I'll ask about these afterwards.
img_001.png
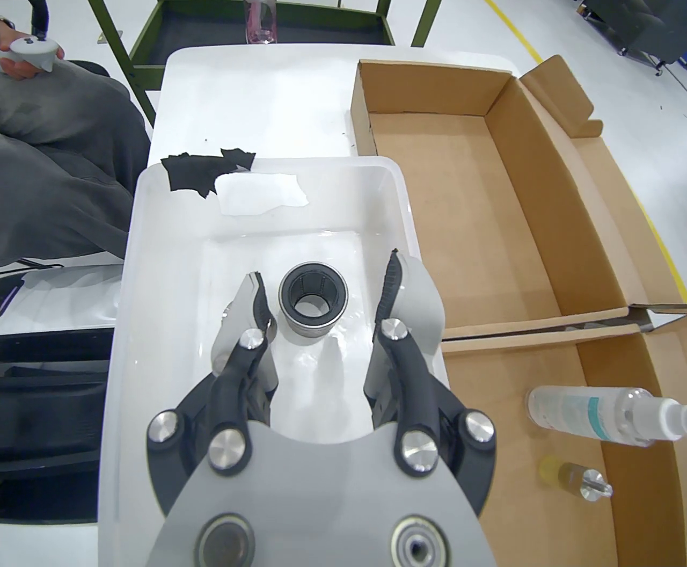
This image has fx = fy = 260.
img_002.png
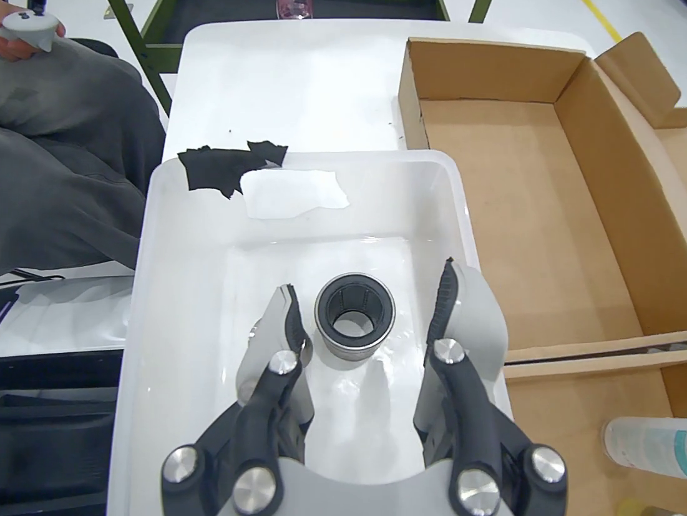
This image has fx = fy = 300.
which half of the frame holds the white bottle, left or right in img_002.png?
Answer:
right
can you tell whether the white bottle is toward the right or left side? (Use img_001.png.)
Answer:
right
